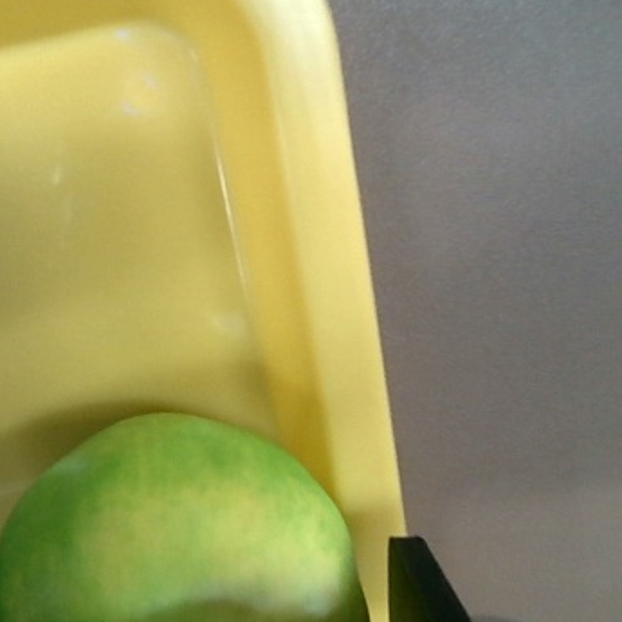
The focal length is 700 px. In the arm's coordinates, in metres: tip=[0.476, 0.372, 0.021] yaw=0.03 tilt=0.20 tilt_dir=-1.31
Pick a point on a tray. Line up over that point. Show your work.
Tray: pixel (2, 186)
Going straight down, the gripper lands at: (183, 552)
Error right in the picture ≈ -0.035 m
Error up in the picture ≈ 0.085 m
Picture right, in the arm's axes = (cos(yaw), sin(yaw)) = (cos(0.03), sin(0.03)) = (1.000, 0.030)
Picture up, in the arm's axes = (-sin(yaw), cos(yaw)) = (-0.030, 1.000)
Move = error right · picture right + error up · picture up = -0.035 · (1.000, 0.030) + 0.085 · (-0.030, 1.000) = (-0.038, 0.084) m
New position = tip + move = (0.476, 0.372) + (-0.038, 0.084) = (0.438, 0.456) m
Distance to move = √((-0.038)² + 0.084²) = 0.092 m
Lined up already (within 0.02 m)? 0.092 ≥ 0.02, so no
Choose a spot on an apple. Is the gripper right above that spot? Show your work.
Apple: pixel (172, 585)
Going straight down, the gripper lands at: (183, 552)
Error right in the picture ≈ -0.001 m
Error up in the picture ≈ 0.027 m, after correcting for the viewing angle (in raw pixels, the point is below the landing spot)
Picture right, in the arm's axes = (cos(yaw), sin(yaw)) = (cos(0.03), sin(0.03)) = (1.000, 0.030)
Picture up, in the arm's axes = (-sin(yaw), cos(yaw)) = (-0.030, 1.000)
Move = error right · picture right + error up · picture up = -0.001 · (1.000, 0.030) + 0.027 · (-0.030, 1.000) = (-0.002, 0.027) m
New position = tip + move = (0.476, 0.372) + (-0.002, 0.027) = (0.474, 0.399) m
Distance to move = √((-0.002)² + 0.027²) = 0.027 m
Lined up (within 0.02 m)? 0.027 ≥ 0.02, so no
